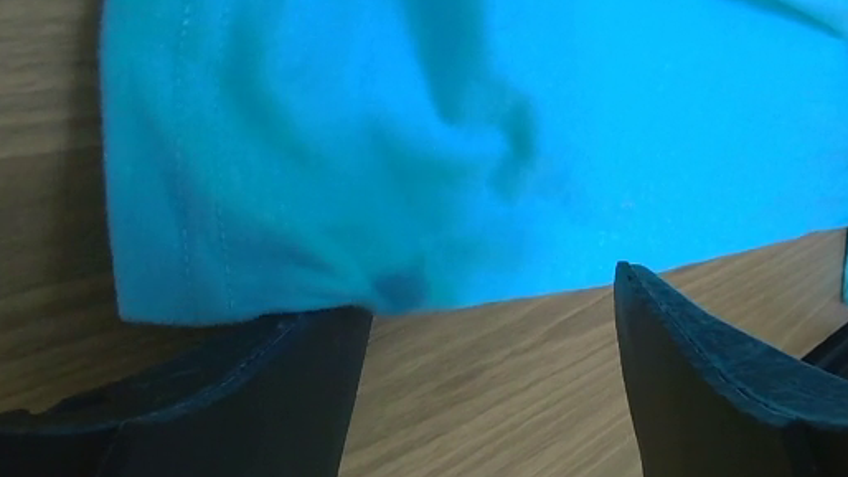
I'm aiming for the blue cloth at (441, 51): left or right from here? Reply in plain English.
=> The blue cloth lies to the gripper's left.
How much reach is still needed along the approach axis to get level with the blue cloth? No need to be exact. Reply in plain English.
=> The forward offset of the blue cloth from the gripper's fingertips along the approach axis is 4 cm.
